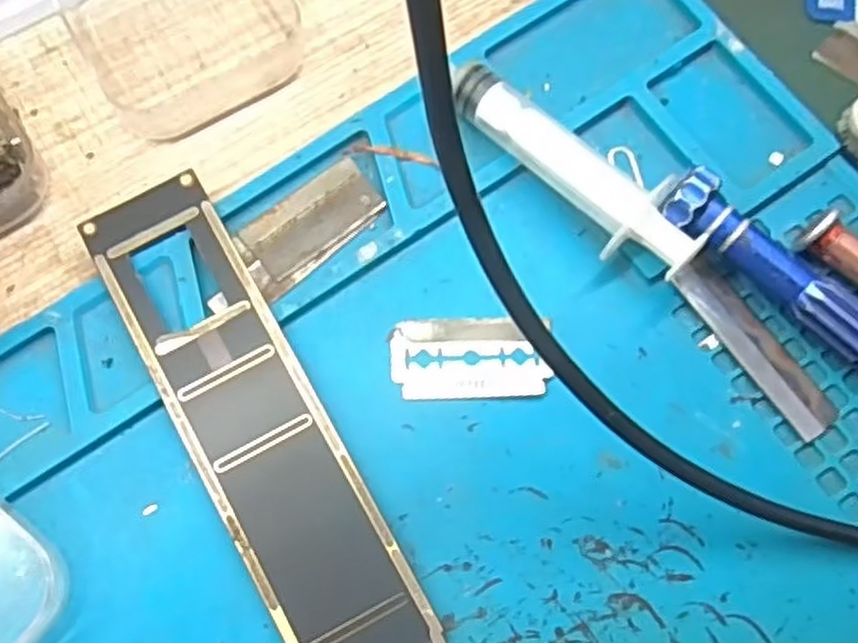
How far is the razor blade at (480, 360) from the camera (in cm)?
20.6
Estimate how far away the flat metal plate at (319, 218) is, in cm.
21.7
